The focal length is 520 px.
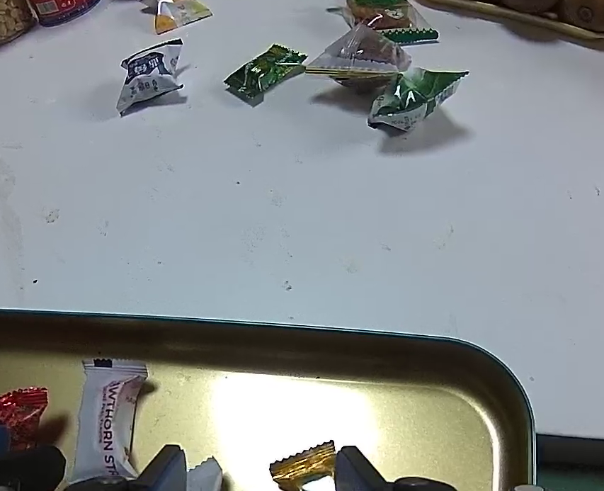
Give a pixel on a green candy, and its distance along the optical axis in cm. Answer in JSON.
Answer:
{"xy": [264, 73], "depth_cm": 36.8}

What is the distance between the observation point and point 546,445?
0.222m

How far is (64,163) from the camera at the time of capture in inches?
14.05

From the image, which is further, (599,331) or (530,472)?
(599,331)

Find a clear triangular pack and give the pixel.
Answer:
(360, 59)

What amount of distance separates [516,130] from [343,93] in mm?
122

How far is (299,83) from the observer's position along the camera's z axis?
1.239ft

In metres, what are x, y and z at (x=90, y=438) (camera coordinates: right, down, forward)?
(-0.097, 0.086, 0.216)

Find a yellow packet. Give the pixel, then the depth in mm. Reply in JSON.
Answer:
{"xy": [179, 9], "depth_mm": 454}

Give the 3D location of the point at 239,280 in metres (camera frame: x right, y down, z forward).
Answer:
(-0.033, 0.019, 0.281)

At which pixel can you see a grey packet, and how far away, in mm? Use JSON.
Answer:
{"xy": [151, 76], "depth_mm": 366}

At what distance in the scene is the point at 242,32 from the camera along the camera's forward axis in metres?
0.431

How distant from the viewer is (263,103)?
1.206ft

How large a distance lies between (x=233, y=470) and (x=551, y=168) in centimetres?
26.1

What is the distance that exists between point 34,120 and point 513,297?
0.383 metres

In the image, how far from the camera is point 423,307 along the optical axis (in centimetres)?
26.2

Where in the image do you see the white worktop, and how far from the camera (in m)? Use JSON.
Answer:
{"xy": [250, 218], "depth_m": 0.305}

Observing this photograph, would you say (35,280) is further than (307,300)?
Yes

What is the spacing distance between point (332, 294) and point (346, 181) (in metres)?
0.079

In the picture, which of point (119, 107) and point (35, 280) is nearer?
point (35, 280)

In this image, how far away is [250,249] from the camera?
0.292 metres

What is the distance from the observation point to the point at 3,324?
0.803ft

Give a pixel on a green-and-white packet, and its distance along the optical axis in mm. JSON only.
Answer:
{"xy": [416, 98], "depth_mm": 311}
